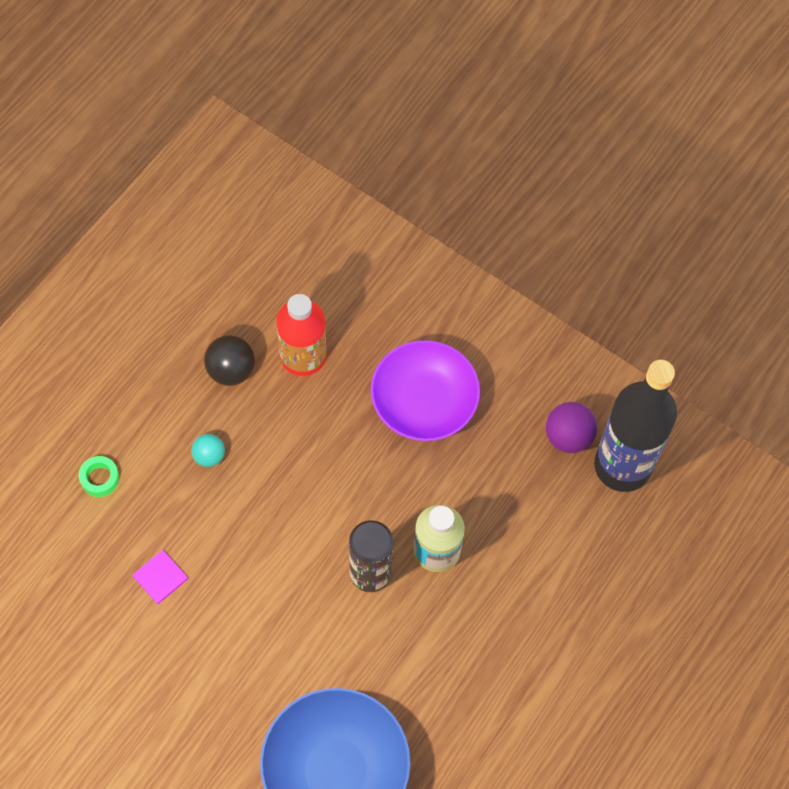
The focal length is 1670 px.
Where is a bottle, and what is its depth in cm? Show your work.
Pixel: (439, 538)
Edge pixels: (415, 535), (462, 541)
Apparent size = √((462 − 415)² + (541 − 535)²) = 47 px
Real size ≈ 5.8 cm
Distance = focal length × real size ÷ apparent size = 1670 × 5.8 ÷ 47 = 206.1 cm
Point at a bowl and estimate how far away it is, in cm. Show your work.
Pixel: (425, 390)
Edge pixels: (371, 390), (479, 390)
Apparent size = 479 − 371 = 108 px
Real size ≈ 14.2 cm
Distance = focal length × real size ÷ apparent size = 1670 × 14.2 ÷ 108 = 219.6 cm
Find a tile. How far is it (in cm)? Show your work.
Pixel: (160, 577)
Edge pixels: (145, 589), (174, 564)
Apparent size = √((174 − 145)² + (589 − 564)²) = 38 px
Real size ≈ 4.8 cm
Distance = focal length × real size ÷ apparent size = 1670 × 4.8 ÷ 38 = 210.9 cm
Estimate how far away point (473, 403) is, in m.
2.186
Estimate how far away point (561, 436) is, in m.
2.142
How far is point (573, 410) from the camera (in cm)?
214.3
